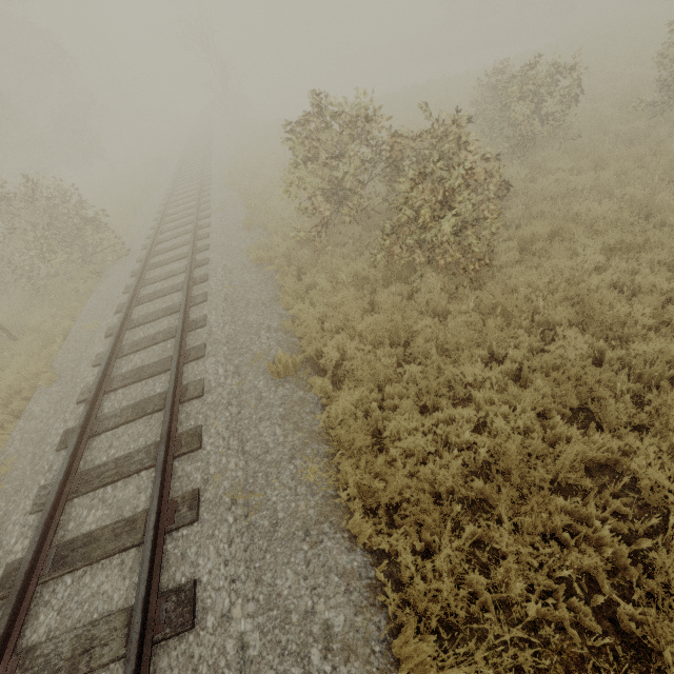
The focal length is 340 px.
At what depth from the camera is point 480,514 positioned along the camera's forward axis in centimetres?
404

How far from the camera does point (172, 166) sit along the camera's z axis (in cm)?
2344

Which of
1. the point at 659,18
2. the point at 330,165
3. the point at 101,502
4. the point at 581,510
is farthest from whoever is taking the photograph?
the point at 659,18

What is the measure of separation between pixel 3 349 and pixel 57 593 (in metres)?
9.21

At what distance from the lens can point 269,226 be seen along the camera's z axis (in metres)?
11.1

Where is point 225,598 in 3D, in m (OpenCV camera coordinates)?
(-1.13, 2.67, 3.44)

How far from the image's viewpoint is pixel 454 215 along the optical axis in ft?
20.3

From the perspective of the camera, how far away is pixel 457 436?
15.2ft

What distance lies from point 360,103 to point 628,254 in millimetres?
6477

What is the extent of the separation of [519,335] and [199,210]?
41.5 feet

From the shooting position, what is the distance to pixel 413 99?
21.4 metres

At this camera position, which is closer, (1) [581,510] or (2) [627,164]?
(1) [581,510]

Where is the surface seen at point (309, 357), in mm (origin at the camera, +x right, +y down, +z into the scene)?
(-534, 393, 6453)

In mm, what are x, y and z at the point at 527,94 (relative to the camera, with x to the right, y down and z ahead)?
(5676, -7248, 10062)

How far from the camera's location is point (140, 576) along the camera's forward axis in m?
3.53

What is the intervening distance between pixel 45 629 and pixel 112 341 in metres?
5.01

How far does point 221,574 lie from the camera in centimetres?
360

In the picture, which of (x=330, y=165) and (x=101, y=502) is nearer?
(x=101, y=502)

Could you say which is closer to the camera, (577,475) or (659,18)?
(577,475)

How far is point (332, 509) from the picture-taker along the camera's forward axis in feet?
13.3

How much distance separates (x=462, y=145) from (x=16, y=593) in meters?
10.4

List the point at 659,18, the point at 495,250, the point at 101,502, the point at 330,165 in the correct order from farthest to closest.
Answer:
1. the point at 659,18
2. the point at 330,165
3. the point at 495,250
4. the point at 101,502

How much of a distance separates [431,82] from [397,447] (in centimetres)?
2845
